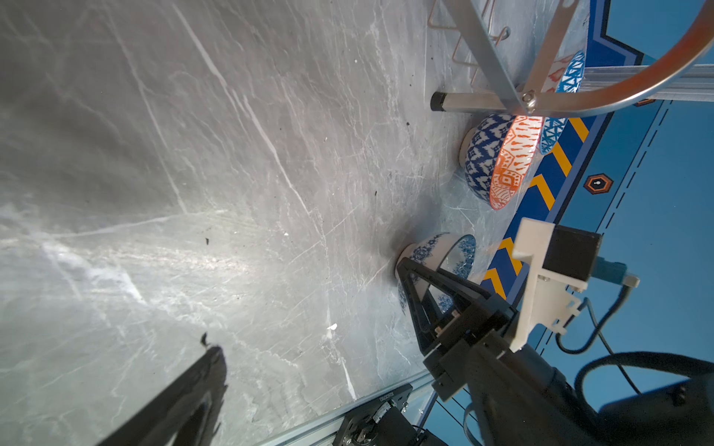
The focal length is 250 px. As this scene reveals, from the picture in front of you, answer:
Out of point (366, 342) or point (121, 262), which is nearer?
point (121, 262)

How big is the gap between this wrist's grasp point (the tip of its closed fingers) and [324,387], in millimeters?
243

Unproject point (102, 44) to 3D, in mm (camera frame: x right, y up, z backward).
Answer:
(-95, 63, -96)

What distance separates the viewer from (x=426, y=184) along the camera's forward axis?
284 millimetres

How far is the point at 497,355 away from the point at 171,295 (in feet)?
0.695

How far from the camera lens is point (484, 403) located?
0.284ft

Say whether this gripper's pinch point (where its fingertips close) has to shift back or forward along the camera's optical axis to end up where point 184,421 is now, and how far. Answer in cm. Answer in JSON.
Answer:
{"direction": "back", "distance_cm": 2.5}

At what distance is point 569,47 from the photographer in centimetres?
43.9

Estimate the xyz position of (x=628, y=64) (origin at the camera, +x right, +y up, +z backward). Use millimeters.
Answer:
(607, 311, -540)

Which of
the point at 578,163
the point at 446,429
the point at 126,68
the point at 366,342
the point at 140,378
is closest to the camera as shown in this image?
the point at 126,68

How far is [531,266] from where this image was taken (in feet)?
0.597

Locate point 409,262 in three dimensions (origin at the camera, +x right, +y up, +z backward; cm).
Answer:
(6.2, -4.1, -24.8)

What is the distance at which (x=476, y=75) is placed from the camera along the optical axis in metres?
0.274

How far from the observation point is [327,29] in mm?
151

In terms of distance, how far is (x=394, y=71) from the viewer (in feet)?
0.645

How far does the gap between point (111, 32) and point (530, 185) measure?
77.4 centimetres

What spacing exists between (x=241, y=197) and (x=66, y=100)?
7.7cm

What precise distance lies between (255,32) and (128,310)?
15.2 centimetres

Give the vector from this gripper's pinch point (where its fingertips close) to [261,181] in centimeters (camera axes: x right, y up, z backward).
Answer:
(-5.3, 7.2, -6.3)

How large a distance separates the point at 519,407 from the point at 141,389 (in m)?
0.199

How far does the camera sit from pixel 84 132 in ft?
0.333

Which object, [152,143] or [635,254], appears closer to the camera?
[152,143]

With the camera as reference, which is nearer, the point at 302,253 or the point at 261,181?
the point at 261,181

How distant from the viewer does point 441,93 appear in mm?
232

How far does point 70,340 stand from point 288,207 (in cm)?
12.5

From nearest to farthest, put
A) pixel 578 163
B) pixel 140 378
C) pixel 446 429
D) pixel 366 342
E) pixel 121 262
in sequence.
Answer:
pixel 121 262 → pixel 140 378 → pixel 366 342 → pixel 578 163 → pixel 446 429

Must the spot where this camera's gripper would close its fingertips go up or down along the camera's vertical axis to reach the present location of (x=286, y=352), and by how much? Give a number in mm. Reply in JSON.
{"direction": "down", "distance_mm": 64}
